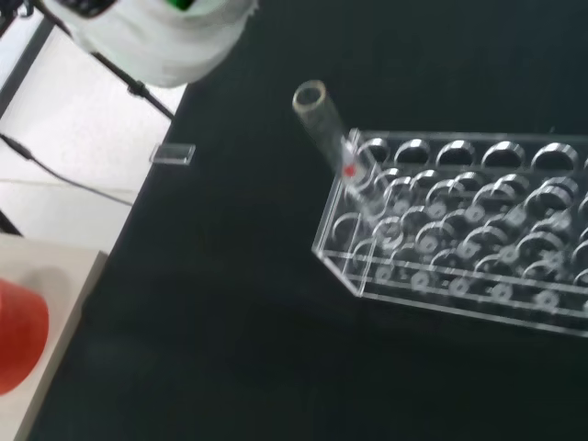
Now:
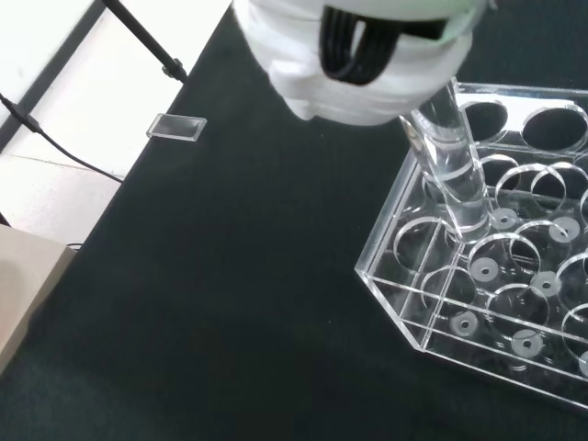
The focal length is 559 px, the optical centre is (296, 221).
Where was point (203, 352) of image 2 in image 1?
[217, 313]
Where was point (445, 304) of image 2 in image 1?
[371, 264]
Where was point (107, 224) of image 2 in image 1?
[129, 233]
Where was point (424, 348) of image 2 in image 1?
[360, 294]
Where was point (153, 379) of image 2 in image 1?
[184, 336]
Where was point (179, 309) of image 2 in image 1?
[195, 287]
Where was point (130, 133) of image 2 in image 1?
[95, 144]
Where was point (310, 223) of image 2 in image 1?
[281, 220]
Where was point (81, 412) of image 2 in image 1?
[135, 365]
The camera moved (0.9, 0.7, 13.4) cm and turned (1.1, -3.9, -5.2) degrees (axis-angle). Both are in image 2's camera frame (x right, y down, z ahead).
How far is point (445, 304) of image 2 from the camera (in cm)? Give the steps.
In image 1: (371, 264)
Lens distortion: small
Corrected for the turn = (371, 264) rotated by (-1.1, 3.9, 5.2) degrees = (405, 284)
Disparity in x = 405 - 445 = -40 px
Pixels from centre = 405 - 296 = 109 px
Depth = (focal length * move right - pixels from centre * move ahead) / disparity = (559 * 0.9 - 109 * 13.4) / (-40) = (503.1 - 1460.6) / (-40) = -957.5 / (-40) = 23.9 cm
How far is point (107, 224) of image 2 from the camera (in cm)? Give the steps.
In image 1: (129, 233)
Lens distortion: small
Corrected for the turn = (129, 233) rotated by (-1.1, 3.9, 5.2) degrees = (169, 230)
Disparity in x = 169 - 107 = 62 px
Pixels from centre = 169 - 296 = -127 px
Depth = (focal length * move right - pixels from centre * move ahead) / disparity = (559 * 0.9 - (-127) * 13.4) / 62 = (503.1 - (-1701.8)) / 62 = 2204.9 / 62 = 35.6 cm
